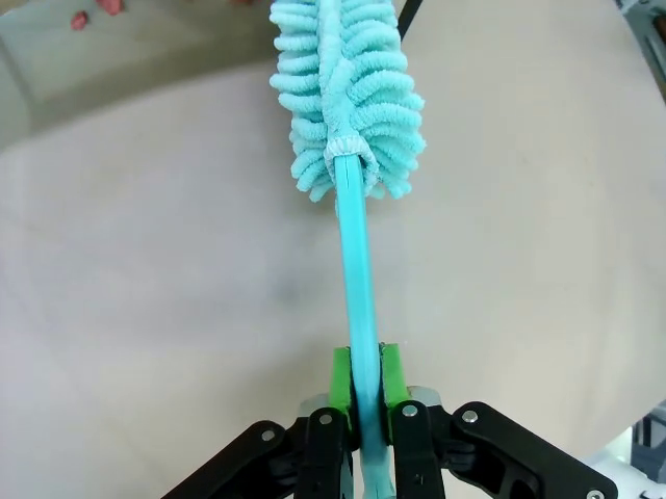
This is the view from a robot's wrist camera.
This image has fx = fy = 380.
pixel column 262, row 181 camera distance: 25.2 centimetres.
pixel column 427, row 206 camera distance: 26.9 centimetres.
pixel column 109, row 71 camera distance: 23.7 centimetres.
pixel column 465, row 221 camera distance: 27.3 centimetres.
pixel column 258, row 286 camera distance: 24.7 centimetres.
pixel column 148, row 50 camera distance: 24.3 centimetres.
